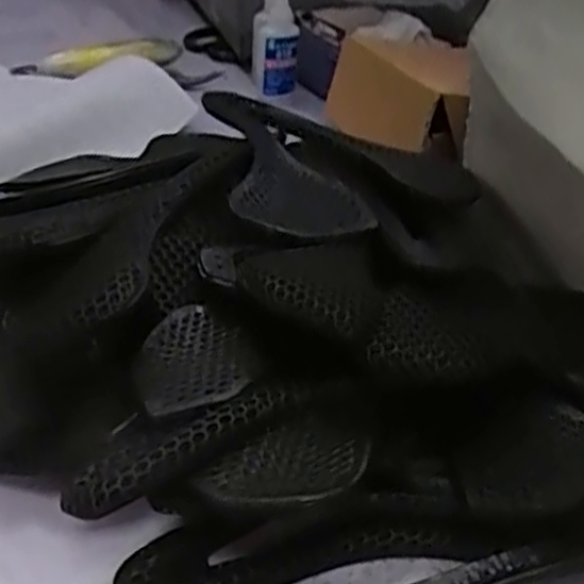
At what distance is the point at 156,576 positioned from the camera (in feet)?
1.15

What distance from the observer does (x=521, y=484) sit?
35.8 cm

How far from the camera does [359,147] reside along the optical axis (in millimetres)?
543

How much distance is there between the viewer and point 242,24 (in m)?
0.82

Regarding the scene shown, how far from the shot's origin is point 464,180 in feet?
1.81

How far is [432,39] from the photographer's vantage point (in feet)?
2.67

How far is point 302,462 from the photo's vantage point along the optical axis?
34.9 centimetres

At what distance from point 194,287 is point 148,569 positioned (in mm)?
151

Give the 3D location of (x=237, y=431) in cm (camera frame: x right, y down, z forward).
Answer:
(-2.4, 6.2, 35.1)

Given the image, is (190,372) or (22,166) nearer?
(190,372)

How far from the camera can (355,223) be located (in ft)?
1.46

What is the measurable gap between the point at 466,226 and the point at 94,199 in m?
0.25

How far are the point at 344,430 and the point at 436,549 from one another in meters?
0.08

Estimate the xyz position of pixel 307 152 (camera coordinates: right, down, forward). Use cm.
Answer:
(1.2, -10.1, 58.8)

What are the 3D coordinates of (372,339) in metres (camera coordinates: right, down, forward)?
(0.037, 0.022, 0.367)

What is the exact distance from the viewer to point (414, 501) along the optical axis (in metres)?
0.36

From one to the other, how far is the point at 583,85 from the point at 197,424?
246mm

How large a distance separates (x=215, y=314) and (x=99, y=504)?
5.32 inches

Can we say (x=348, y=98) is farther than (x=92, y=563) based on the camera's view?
Yes

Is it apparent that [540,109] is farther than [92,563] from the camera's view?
Yes

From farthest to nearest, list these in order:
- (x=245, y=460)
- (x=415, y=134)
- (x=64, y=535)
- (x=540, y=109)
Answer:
(x=415, y=134) → (x=540, y=109) → (x=64, y=535) → (x=245, y=460)

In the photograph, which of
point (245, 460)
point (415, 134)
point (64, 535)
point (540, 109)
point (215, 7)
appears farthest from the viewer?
point (215, 7)
